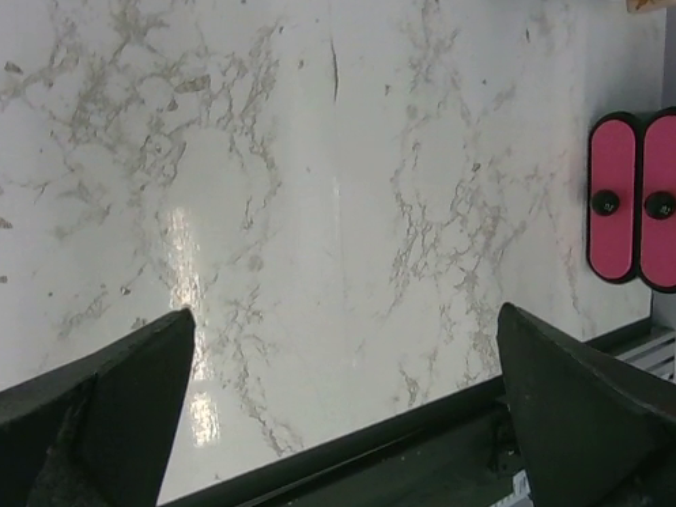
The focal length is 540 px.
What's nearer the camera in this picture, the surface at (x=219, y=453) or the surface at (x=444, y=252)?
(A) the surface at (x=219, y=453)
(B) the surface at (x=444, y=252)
A
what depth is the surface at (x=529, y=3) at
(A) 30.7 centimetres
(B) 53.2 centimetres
B
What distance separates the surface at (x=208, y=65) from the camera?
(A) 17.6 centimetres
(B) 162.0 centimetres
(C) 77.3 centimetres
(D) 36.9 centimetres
D
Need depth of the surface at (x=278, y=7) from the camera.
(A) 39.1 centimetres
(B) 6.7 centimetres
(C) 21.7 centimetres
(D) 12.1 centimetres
A
